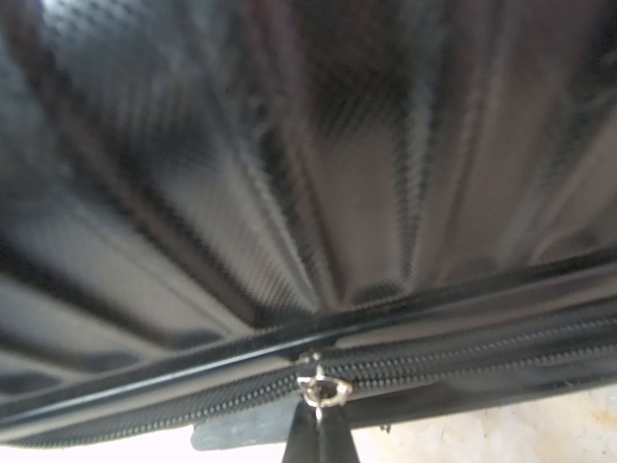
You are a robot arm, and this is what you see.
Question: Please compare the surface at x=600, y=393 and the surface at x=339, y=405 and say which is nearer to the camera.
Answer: Going with the surface at x=339, y=405.

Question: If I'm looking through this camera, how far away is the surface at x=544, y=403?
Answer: It's roughly 17.6 cm from the lens.

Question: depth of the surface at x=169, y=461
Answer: Roughly 19.7 cm.

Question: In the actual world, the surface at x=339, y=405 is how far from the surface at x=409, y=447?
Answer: Around 11.4 cm, point to point.

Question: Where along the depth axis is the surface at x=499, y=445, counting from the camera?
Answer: 17.1 cm or so.

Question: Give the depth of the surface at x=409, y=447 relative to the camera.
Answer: Maybe 17.8 cm.

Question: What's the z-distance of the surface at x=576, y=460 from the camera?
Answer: Looks like 16.2 cm.

